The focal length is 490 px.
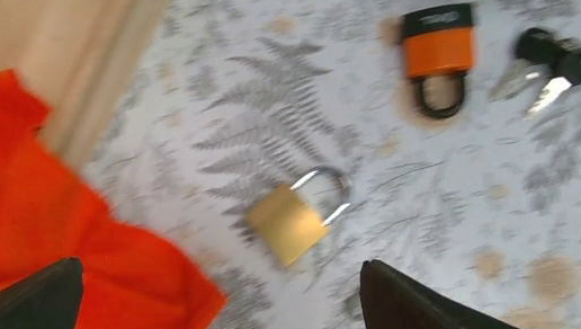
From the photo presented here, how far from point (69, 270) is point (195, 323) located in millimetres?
212

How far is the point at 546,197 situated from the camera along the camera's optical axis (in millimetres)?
334

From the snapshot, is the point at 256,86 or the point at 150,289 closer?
the point at 150,289

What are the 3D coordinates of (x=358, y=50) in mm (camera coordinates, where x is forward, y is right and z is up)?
(366, 47, 81)

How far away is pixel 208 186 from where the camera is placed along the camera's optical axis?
0.361 m

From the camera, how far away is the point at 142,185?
367mm

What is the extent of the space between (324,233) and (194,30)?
189 millimetres

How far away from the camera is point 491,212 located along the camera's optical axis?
336mm

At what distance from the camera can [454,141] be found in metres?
0.347

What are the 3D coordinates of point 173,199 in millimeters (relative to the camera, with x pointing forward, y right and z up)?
(362, -90, -27)

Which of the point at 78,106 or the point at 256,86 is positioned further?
the point at 256,86

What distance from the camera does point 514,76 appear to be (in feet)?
1.148

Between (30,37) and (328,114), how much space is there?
0.848 feet

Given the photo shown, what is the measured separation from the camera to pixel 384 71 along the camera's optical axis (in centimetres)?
36.1

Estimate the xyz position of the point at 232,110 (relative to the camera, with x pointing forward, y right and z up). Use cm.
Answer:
(36.9, -4.5, 4.0)

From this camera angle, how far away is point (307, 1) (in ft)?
1.237

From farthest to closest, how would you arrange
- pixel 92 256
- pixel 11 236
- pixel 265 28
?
pixel 265 28 > pixel 92 256 > pixel 11 236

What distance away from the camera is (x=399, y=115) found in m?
0.354

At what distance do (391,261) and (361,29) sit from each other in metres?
0.167

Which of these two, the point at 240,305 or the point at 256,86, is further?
the point at 256,86

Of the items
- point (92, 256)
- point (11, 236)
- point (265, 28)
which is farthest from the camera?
point (265, 28)

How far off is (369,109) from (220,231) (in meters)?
0.139

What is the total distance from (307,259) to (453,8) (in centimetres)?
19.1
